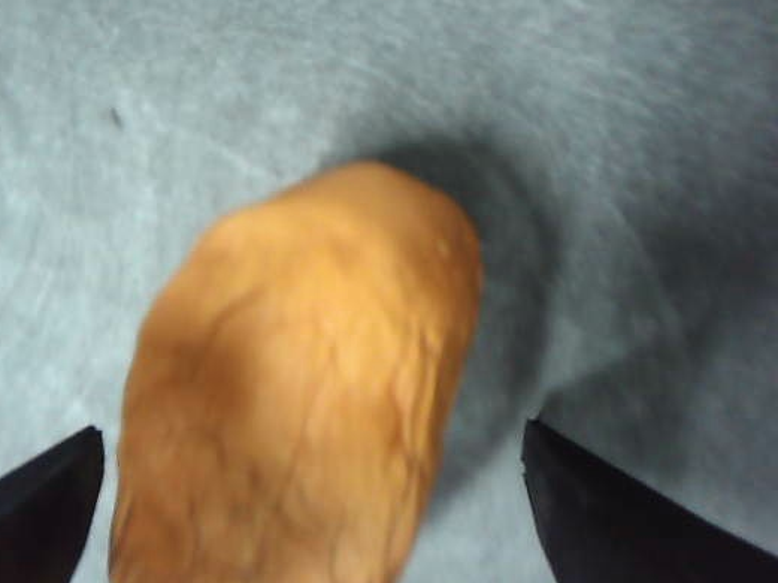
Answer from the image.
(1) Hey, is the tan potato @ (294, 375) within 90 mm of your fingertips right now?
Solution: Yep
